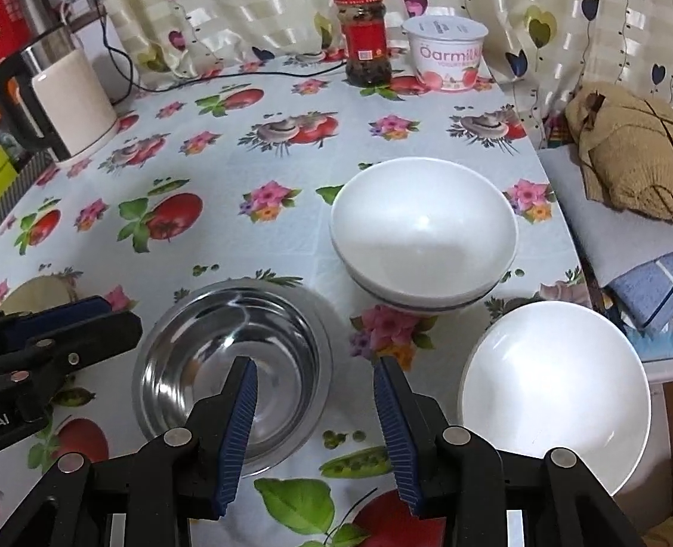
**Question:** Is the camera closer to the spot at <367, 402> than to the spot at <30, 128>?
[A] No
[B] Yes
**Answer:** B

**Question:** So how far away from us is the spot at <173, 321> in this picture?
[A] 229 millimeters
[B] 112 millimeters
**Answer:** A

**Question:** Based on this photo, what's the distance between the spot at <30, 128> and the spot at <188, 246>?
[A] 416 millimeters
[B] 101 millimeters
[C] 259 millimeters
[D] 162 millimeters
**Answer:** A

**Question:** Estimate the true distance between the spot at <420, 349> and the spot at <173, 321>.
[A] 166 millimeters
[B] 254 millimeters
**Answer:** A

